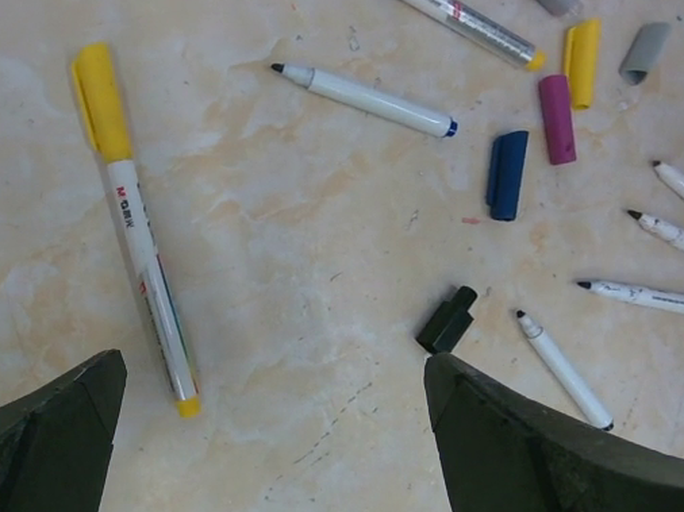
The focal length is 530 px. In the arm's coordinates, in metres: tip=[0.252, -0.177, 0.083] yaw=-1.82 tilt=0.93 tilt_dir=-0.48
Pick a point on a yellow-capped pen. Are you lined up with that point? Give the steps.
Yellow-capped pen: pixel (139, 231)
Going straight down, the gripper lands at: (229, 350)
Error right in the picture ≈ -0.035 m
Error up in the picture ≈ 0.045 m
Picture right, in the arm's axes = (cos(yaw), sin(yaw)) = (cos(-1.82), sin(-1.82)) = (-0.247, -0.969)
Picture up, in the arm's axes = (-sin(yaw), cos(yaw)) = (0.969, -0.247)
Move = error right × picture right + error up × picture up = -0.035 × (-0.247, -0.969) + 0.045 × (0.969, -0.247) = (0.052, 0.023) m
New position = tip + move = (0.252, -0.177) + (0.052, 0.023) = (0.304, -0.154) m
Distance to move = √(0.052² + 0.023²) = 0.057 m
Lined up (within 0.02 m)? 0.057 ≥ 0.02, so no
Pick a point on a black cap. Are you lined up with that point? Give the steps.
Black cap: pixel (446, 319)
Going straight down, the gripper lands at: (229, 350)
Error right in the picture ≈ 0.097 m
Error up in the picture ≈ 0.011 m
Picture right, in the arm's axes = (cos(yaw), sin(yaw)) = (cos(-1.82), sin(-1.82)) = (-0.247, -0.969)
Picture up, in the arm's axes = (-sin(yaw), cos(yaw)) = (0.969, -0.247)
Move = error right × picture right + error up × picture up = 0.097 × (-0.247, -0.969) + 0.011 × (0.969, -0.247) = (-0.013, -0.097) m
New position = tip + move = (0.252, -0.177) + (-0.013, -0.097) = (0.239, -0.274) m
Distance to move = √((-0.013)² + (-0.097)²) = 0.098 m
Lined up (within 0.02 m)? 0.098 ≥ 0.02, so no
